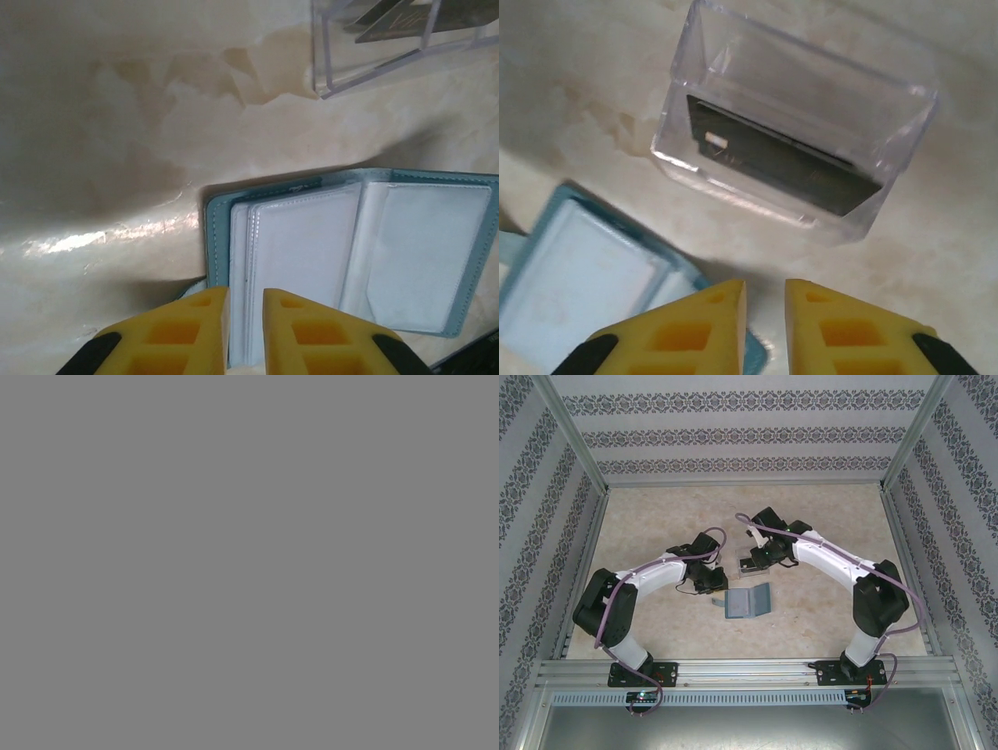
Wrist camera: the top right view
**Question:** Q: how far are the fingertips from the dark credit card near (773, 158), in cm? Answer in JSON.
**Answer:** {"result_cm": 8.0}

